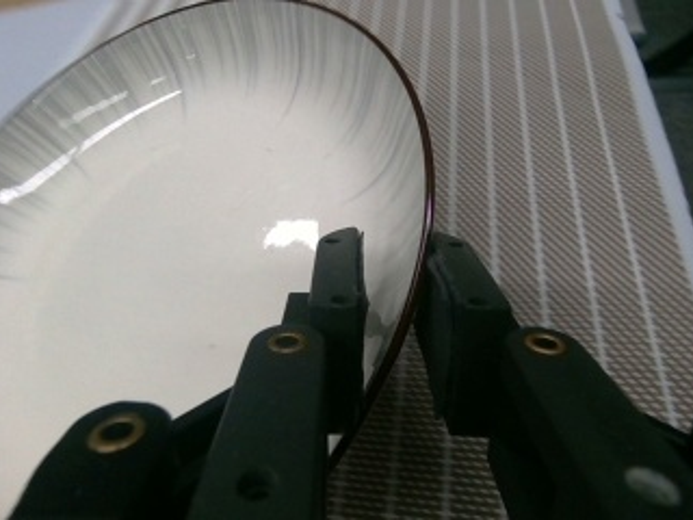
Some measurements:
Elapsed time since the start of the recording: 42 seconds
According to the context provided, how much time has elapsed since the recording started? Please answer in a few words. 42 seconds
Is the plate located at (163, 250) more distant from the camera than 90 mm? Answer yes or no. yes
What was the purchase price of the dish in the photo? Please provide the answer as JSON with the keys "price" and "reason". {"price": null, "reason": "The price cannot be determined from the photo."}
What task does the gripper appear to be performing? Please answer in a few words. Grasping a plate by its rim
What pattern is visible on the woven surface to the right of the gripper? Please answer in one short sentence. It has pale stripes running across a brownish-grey woven texture.
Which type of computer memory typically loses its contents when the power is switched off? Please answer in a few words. Random-access memory (RAM)
